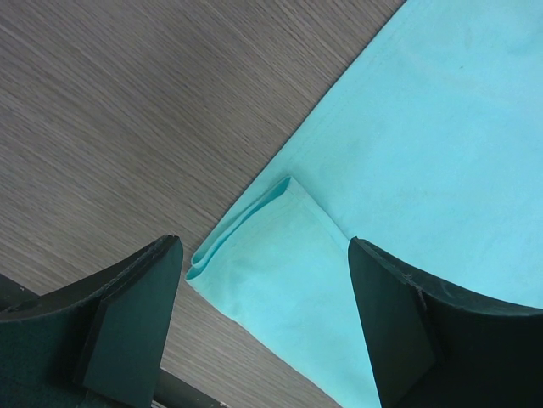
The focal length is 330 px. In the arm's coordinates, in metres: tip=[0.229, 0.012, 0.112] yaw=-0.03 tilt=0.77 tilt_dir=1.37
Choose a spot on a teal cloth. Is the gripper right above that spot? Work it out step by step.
Teal cloth: at (416, 159)
Spot straight below the gripper: (244, 214)
Gap right in the image ≈ 0.136 m
Gap up in the image ≈ 0.040 m
Image right, in the arm's axes = (cos(yaw), sin(yaw)) = (cos(-0.03), sin(-0.03)) = (1.000, -0.030)
Image up, in the arm's axes = (-sin(yaw), cos(yaw)) = (0.030, 1.000)
Move = gap right * image right + gap up * image up = 0.136 * (1.000, -0.030) + 0.040 * (0.030, 1.000) = (0.137, 0.036) m
Goal = tip + move = (0.229, 0.012) + (0.137, 0.036) = (0.366, 0.048) m
Length of the move = sqrt(0.137^2 + 0.036^2) = 0.142 m
Lined up (within 0.02 m)? 0.142 >= 0.02, so no
